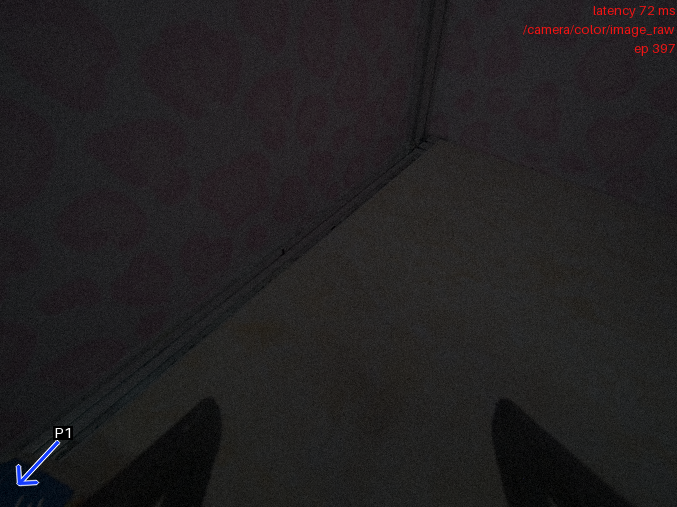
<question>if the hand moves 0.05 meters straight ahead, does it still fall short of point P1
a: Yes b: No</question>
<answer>b</answer>
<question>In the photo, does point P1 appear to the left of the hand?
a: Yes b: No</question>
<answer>a</answer>
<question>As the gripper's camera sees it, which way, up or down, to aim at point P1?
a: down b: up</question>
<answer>a</answer>
